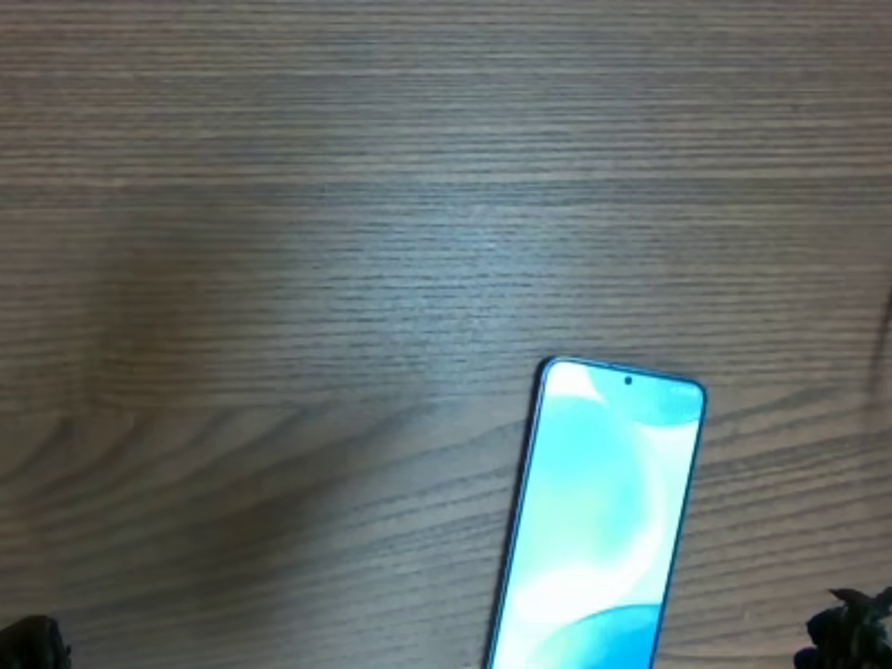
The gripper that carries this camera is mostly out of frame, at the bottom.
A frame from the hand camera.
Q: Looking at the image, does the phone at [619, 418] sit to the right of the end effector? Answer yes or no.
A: yes
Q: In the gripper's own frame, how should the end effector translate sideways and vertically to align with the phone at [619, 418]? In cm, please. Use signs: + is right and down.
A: [8.6, 7.1]
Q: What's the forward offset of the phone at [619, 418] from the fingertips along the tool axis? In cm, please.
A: 20.5
